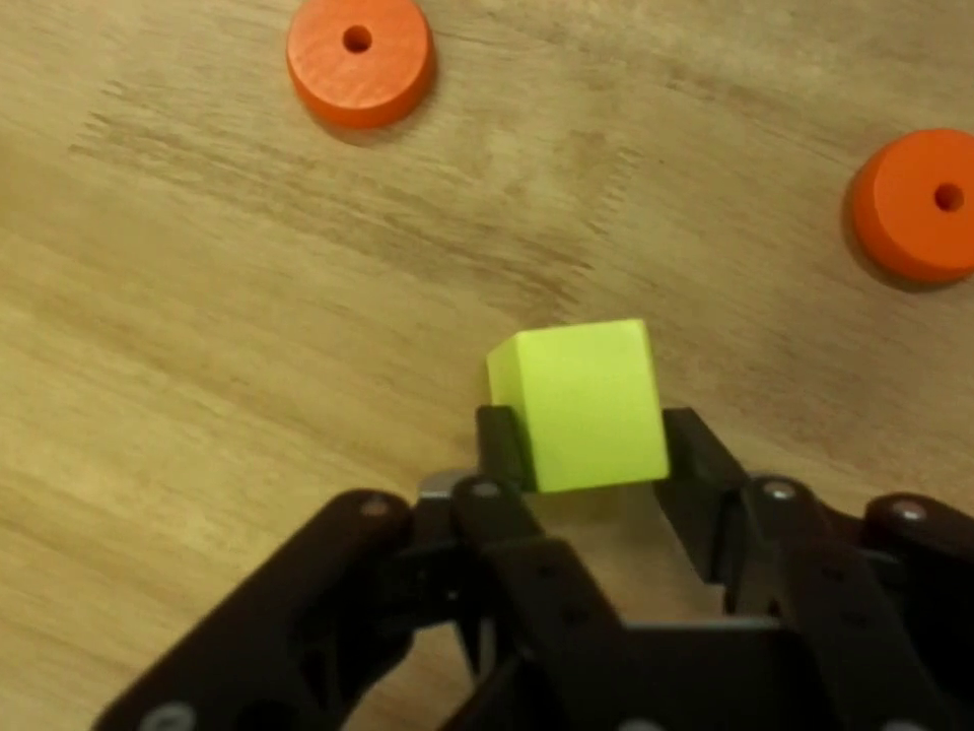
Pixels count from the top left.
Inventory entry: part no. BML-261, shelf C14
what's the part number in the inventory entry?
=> BML-261
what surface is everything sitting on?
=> a light wooden surface
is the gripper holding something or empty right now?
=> It's holding a yellow-green block between its fingers.
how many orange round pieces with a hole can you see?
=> There are two orange round pieces.
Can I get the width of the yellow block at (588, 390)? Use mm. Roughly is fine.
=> approximately 30 millimeters
